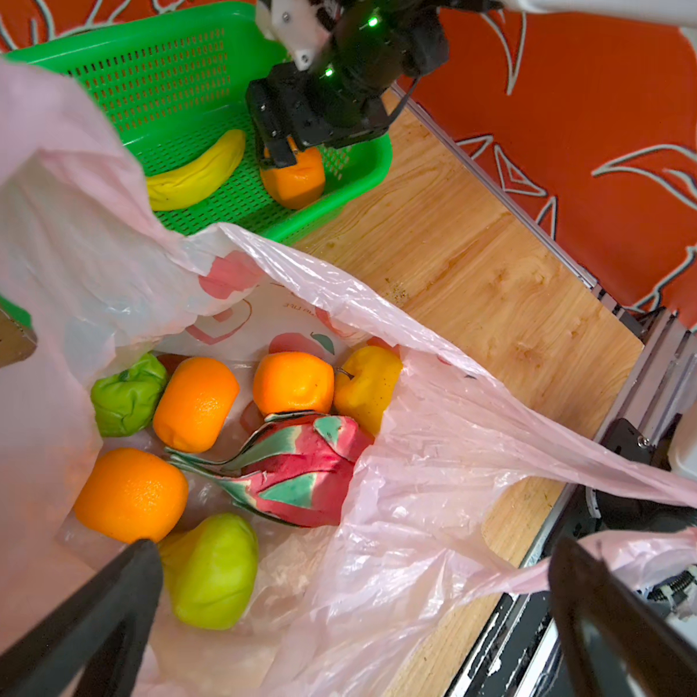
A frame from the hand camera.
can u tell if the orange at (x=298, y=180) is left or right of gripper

left

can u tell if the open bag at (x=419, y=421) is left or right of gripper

right

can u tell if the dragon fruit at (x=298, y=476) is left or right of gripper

left

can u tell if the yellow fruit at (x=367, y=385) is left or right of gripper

right

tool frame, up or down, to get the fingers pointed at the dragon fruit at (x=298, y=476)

down

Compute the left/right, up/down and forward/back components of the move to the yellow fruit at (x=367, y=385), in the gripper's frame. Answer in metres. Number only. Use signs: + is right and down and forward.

0.017, 0.104, 0.228

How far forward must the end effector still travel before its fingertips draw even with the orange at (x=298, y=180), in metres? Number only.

0.388

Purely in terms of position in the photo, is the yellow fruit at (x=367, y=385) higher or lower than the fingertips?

higher

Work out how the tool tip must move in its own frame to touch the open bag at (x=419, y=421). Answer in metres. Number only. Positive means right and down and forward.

0.052, 0.091, 0.164

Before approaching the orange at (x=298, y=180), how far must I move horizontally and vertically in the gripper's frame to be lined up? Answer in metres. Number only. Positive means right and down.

-0.054, -0.039

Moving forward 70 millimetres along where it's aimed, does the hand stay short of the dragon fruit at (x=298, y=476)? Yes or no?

yes

